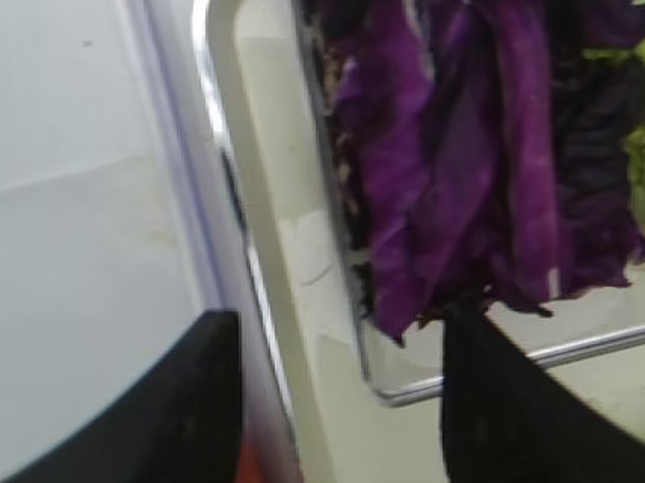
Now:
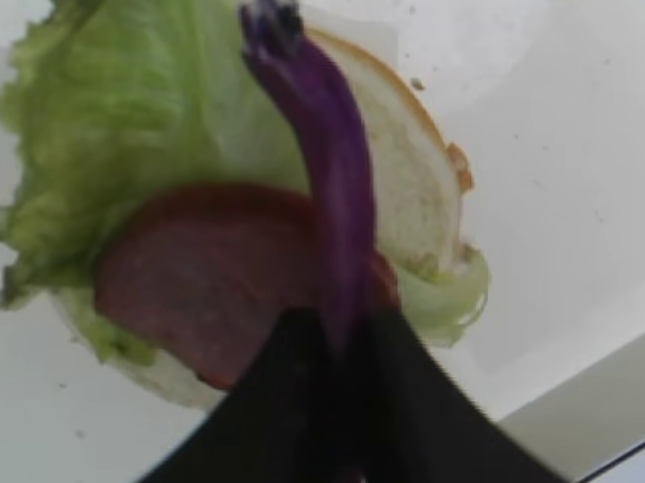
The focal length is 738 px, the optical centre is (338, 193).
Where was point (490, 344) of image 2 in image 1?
out of view
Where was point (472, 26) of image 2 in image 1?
out of view
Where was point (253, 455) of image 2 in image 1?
on the gripper
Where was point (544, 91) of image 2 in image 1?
out of view
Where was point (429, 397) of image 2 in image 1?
on the gripper
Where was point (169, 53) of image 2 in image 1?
out of view
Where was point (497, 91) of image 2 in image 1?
out of view
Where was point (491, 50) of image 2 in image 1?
out of view
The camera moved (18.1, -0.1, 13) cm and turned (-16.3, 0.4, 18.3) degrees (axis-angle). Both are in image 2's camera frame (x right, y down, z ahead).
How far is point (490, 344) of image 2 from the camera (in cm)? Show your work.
Same point in image 1: out of view, so can't triangulate
Depth ≈ 20.6 cm
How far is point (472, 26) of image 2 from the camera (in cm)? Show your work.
Same point in image 1: out of view, so can't triangulate
Depth ≈ 16.8 cm
